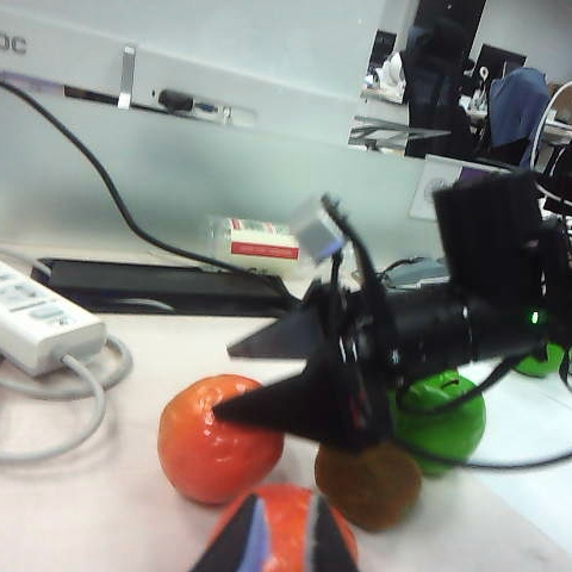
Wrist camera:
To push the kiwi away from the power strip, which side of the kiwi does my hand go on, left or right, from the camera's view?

Left

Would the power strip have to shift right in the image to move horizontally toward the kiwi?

Yes

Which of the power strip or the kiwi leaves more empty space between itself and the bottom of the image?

The power strip

